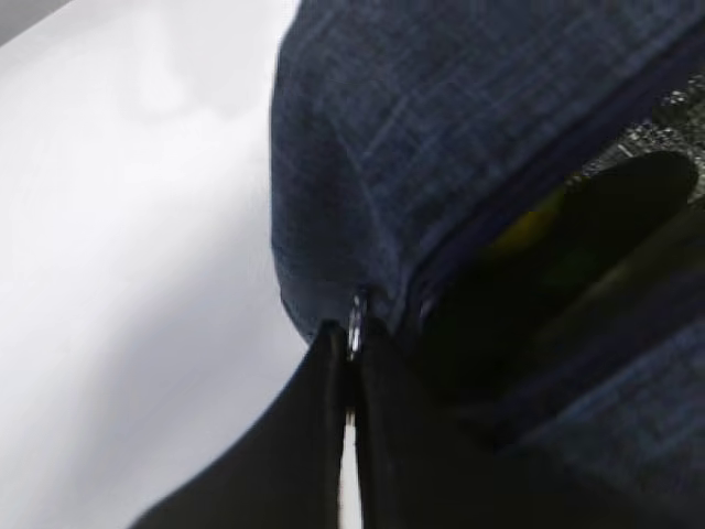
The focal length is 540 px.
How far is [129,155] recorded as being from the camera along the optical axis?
16.80 inches

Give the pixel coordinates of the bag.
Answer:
(441, 133)

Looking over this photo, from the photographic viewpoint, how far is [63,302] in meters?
0.352

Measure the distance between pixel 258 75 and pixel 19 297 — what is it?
245 mm

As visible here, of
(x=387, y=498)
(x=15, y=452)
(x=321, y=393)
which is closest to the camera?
(x=387, y=498)

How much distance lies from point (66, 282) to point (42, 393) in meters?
0.078

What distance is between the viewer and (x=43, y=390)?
31.5 centimetres

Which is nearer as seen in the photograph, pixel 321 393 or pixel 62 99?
pixel 321 393

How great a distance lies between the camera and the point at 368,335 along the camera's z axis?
4.36 inches

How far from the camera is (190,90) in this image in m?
0.460

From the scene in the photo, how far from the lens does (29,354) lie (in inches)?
13.13

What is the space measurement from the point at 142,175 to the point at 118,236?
56 millimetres

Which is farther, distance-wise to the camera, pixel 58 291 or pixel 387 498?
pixel 58 291

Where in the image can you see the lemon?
(527, 229)

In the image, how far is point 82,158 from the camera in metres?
0.439

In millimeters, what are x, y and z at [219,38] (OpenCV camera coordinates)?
(-124, -190, 499)

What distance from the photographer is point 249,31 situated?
1.627 feet

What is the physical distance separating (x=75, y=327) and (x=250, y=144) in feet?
0.562

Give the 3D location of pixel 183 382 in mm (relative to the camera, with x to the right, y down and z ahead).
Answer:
(-94, 76, 298)
